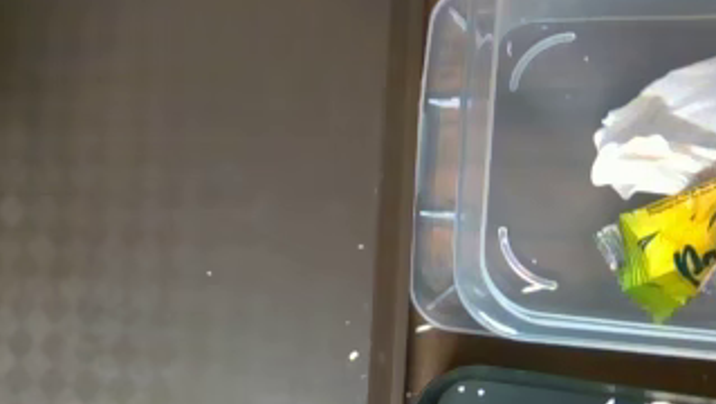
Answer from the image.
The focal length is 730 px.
What is the depth value of the spot at pixel (209, 106) (meters)? Roughly is fine.
0.32 meters
I'd like the distance from the camera to the spot at pixel (544, 221). Measure in meters. Roughly is fine.
0.30 meters
How far does the spot at pixel (546, 187) lie from the point of view of this shot (meters)? Roughly is fine.
0.30 meters
Guess how far the spot at pixel (252, 205) is from the lens. Measure in meters. Roughly is fine.
0.31 meters
The spot at pixel (88, 23) — depth (meters)? Roughly is fine.
0.33 meters
Distance of the spot at pixel (43, 366) from the lens (meters)? Roughly is fine.
0.31 meters
What's the z-distance of the spot at pixel (243, 272) from the camera (meters)? Roughly is fine.
0.31 meters
